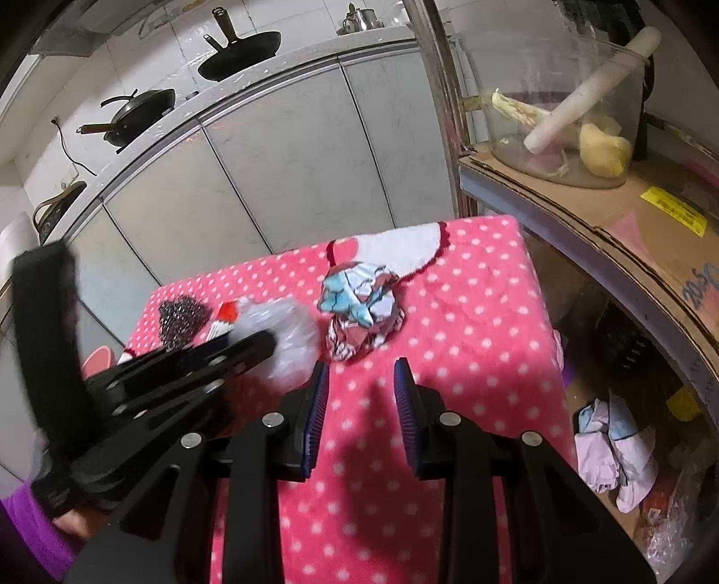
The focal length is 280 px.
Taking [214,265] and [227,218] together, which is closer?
[227,218]

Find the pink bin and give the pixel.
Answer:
[97,362]

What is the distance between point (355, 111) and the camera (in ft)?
2.066

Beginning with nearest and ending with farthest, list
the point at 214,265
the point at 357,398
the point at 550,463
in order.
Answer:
the point at 550,463
the point at 357,398
the point at 214,265

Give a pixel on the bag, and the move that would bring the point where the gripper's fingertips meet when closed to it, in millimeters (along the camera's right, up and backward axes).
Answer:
(292, 342), offset (-44, 8, -41)

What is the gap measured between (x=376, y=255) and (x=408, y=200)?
2.207 ft

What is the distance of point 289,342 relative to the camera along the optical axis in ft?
0.556

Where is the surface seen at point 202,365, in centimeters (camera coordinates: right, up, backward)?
(-10.2, -4.4, -15.3)

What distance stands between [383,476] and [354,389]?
0.206 ft

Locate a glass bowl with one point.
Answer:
[562,112]

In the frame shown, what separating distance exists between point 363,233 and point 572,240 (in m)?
0.733

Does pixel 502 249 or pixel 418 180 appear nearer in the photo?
pixel 502 249

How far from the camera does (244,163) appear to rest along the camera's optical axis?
632 mm

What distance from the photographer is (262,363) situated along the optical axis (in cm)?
16.6

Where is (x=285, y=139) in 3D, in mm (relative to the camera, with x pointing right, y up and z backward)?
(-199, 416, -627)

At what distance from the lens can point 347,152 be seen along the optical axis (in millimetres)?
702

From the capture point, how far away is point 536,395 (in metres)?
0.126

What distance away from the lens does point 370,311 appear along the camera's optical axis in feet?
0.554

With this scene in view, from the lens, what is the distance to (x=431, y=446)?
71 mm

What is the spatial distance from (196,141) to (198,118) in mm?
64
